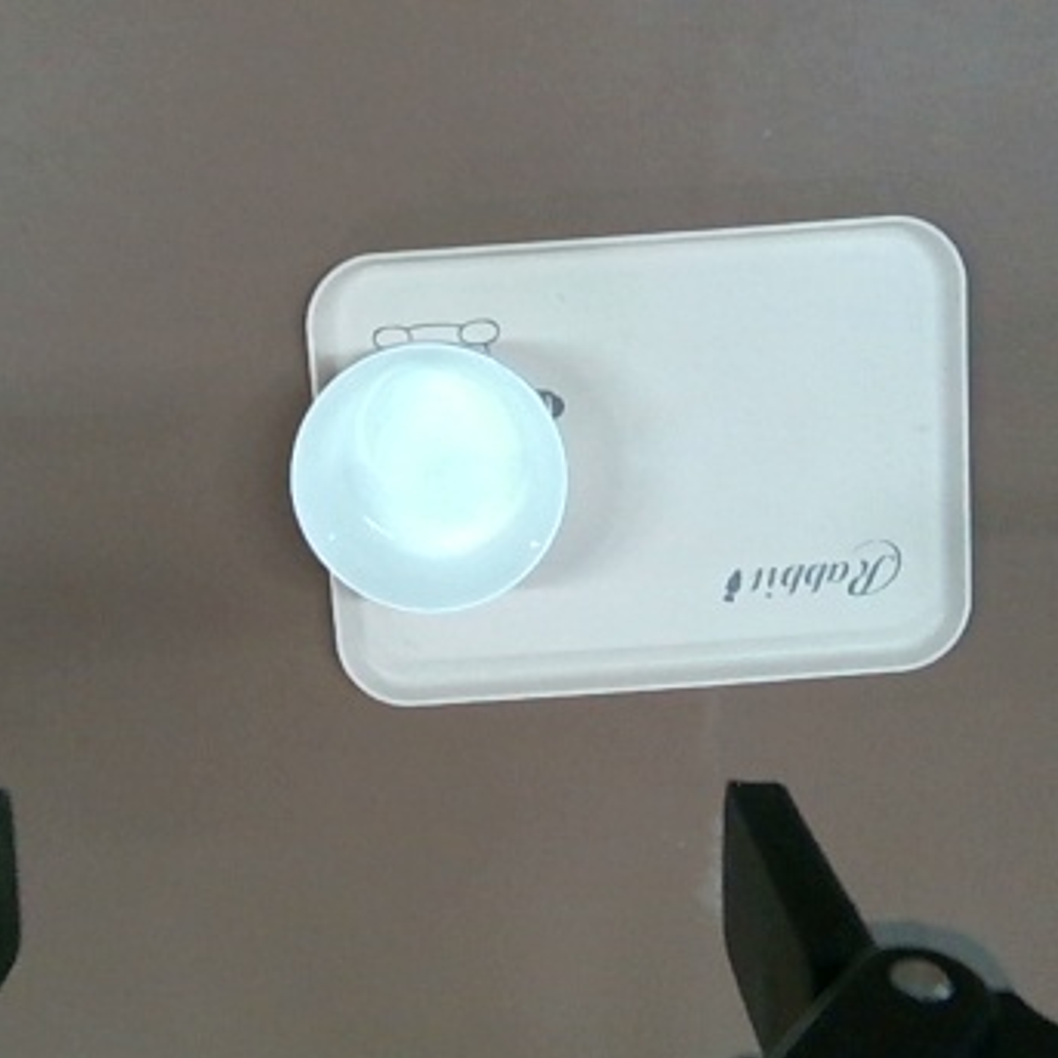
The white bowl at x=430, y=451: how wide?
12.0 cm

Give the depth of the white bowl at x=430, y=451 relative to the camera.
55.2 cm

